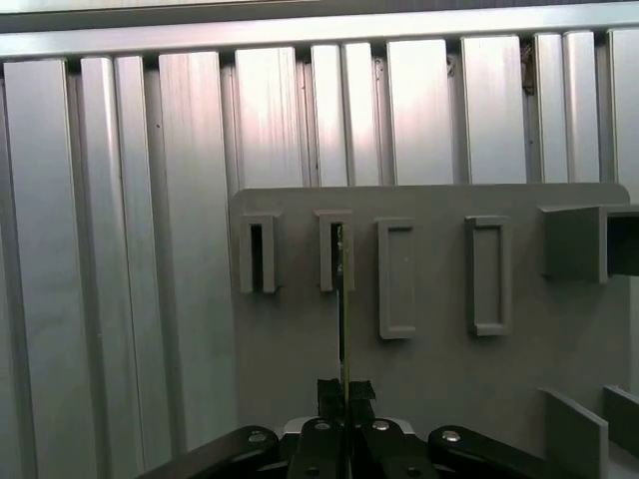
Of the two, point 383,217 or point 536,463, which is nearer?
point 536,463

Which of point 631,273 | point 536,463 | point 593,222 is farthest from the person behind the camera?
point 631,273

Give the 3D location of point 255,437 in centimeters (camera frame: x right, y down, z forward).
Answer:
(-1.7, 5.2, 10.6)

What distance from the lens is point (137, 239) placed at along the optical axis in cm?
20.6

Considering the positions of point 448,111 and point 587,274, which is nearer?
point 587,274

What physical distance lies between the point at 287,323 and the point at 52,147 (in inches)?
6.00

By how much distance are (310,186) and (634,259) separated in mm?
160

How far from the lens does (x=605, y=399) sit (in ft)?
0.665

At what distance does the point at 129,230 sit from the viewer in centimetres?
20.6

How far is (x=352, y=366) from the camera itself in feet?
0.658

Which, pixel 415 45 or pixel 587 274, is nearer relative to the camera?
pixel 587 274

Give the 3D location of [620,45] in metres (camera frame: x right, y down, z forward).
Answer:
(0.161, -0.106, 0.208)

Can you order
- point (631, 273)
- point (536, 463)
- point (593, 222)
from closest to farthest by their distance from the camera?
point (536, 463), point (593, 222), point (631, 273)

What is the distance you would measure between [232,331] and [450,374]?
0.115 meters

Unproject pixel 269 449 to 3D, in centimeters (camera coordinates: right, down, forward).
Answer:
(-1.3, 5.3, 10.1)

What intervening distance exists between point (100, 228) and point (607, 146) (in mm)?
275

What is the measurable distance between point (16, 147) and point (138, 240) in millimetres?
80

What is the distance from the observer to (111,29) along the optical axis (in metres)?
0.203

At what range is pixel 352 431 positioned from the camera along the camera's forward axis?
122 millimetres

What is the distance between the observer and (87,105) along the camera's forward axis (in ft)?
0.668

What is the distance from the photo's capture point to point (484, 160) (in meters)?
0.207

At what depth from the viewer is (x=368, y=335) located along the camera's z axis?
7.89 inches

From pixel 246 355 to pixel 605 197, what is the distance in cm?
20.3
